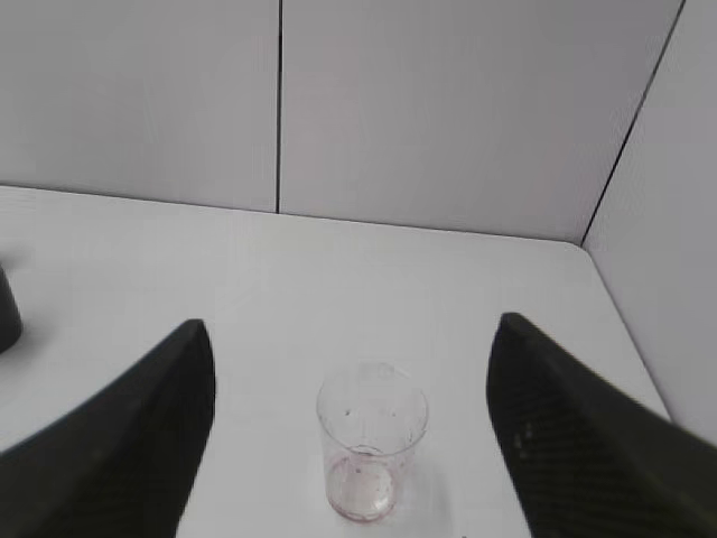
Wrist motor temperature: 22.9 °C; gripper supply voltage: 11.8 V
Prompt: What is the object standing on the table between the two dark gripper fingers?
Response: A clear drinking glass

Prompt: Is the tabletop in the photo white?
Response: Yes, the tabletop is white.

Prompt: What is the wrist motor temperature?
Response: 22.9 °C

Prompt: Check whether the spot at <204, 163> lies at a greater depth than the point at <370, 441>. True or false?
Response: True

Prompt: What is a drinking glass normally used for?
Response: It is normally used for holding a beverage that someone drinks.

